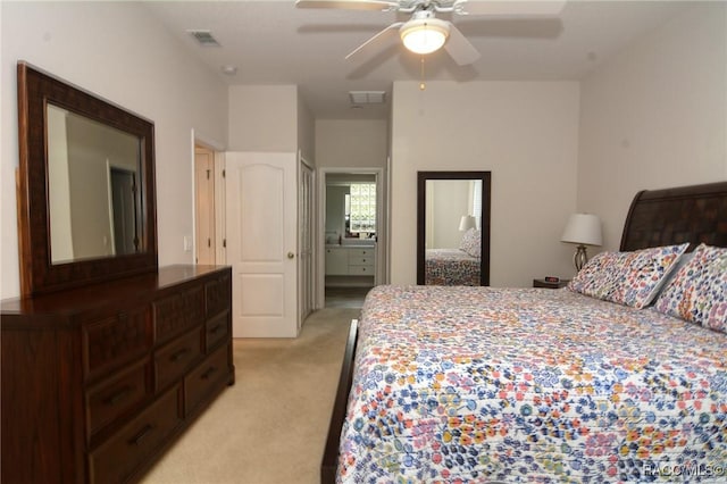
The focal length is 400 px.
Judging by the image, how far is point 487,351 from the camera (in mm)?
1576

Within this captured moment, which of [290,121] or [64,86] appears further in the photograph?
[290,121]

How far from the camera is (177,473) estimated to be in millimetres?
2090

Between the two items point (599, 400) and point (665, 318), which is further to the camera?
point (665, 318)

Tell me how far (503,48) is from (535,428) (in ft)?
10.4

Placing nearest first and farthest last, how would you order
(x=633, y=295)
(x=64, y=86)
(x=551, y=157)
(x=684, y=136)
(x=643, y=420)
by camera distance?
(x=643, y=420), (x=64, y=86), (x=633, y=295), (x=684, y=136), (x=551, y=157)

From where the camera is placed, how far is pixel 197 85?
11.8 ft

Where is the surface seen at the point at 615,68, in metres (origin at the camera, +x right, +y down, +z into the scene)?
(2.26, -1.55, 3.61)

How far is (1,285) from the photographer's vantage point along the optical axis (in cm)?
168

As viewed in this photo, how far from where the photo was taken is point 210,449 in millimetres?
2311

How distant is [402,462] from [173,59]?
326 cm

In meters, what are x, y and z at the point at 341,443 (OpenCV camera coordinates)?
(-0.08, 0.71, 1.42)

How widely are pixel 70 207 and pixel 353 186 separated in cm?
686

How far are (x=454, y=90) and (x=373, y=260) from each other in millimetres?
4500

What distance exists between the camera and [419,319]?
2.06m

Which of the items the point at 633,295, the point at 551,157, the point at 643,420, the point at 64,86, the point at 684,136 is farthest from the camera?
the point at 551,157

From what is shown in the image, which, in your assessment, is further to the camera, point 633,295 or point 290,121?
point 290,121

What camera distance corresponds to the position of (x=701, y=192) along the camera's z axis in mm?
2541

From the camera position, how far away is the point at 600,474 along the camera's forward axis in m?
1.39

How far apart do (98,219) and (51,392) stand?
1069mm

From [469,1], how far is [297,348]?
341 centimetres

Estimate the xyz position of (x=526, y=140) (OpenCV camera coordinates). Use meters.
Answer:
(1.74, -1.08, 4.29)

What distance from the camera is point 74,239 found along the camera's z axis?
80.7 inches
